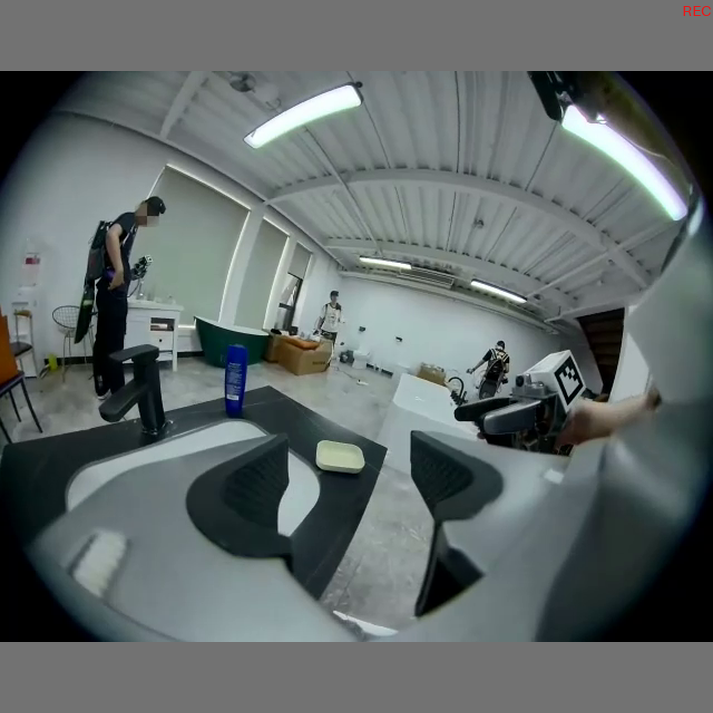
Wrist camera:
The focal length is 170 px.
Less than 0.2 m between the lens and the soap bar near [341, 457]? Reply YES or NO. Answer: NO.
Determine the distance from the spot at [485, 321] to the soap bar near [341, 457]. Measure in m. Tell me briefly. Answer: roughly 5.13 m
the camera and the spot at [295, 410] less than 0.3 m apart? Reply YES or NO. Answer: NO.
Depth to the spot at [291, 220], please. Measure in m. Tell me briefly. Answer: 2.62 m from the camera.
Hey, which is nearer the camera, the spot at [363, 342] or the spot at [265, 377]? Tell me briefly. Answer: That would be the spot at [265, 377].
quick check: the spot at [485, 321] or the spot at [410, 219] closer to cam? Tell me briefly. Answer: The spot at [410, 219] is closer.
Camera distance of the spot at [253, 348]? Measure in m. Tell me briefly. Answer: That's 2.48 m.
